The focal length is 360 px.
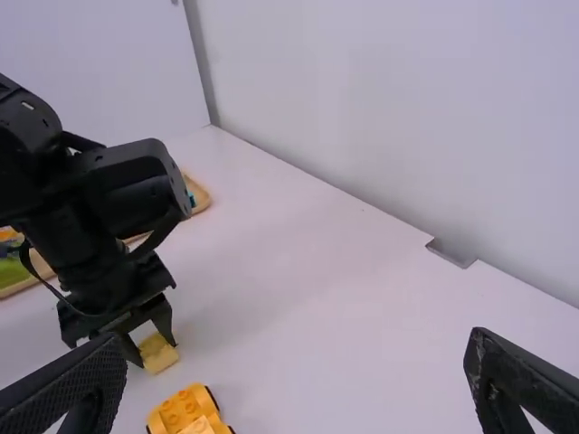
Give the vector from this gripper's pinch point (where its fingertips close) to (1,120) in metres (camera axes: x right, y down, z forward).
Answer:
(-0.177, -0.096, 0.119)

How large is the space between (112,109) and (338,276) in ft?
2.267

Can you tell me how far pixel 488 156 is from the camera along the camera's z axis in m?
0.439

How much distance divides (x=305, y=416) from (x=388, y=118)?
419 millimetres

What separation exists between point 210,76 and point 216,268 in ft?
2.081

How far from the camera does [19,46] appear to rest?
685 mm

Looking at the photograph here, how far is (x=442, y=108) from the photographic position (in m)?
0.460

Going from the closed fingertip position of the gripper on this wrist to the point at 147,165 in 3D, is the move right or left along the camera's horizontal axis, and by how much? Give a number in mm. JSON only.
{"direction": "left", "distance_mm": 106}

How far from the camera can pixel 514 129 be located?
0.402 metres

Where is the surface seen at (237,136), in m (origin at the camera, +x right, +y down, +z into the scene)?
(-0.143, -0.229, 0.953)

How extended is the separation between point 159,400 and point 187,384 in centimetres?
3.0

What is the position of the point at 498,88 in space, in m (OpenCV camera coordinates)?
(0.235, -0.150, 0.397)

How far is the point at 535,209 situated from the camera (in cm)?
41.9

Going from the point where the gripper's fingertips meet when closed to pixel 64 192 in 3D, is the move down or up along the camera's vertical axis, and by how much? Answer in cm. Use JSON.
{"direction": "up", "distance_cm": 5.5}

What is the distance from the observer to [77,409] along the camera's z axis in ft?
0.266

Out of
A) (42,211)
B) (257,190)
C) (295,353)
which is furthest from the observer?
(257,190)

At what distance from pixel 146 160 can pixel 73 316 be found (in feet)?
0.544

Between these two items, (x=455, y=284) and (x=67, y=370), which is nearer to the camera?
(x=67, y=370)

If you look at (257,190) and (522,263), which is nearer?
(522,263)

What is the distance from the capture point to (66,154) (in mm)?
270

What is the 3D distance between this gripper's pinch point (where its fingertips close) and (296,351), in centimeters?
31.1

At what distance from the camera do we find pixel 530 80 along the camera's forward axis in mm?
370

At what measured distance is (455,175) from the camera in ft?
1.590

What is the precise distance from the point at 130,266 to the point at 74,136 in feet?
0.385

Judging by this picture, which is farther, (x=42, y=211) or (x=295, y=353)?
(x=295, y=353)

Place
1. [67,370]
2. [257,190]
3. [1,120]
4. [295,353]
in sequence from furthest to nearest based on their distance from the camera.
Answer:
[257,190], [295,353], [1,120], [67,370]

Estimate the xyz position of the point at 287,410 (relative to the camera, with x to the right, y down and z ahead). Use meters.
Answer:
(-0.003, 0.180, 0.335)
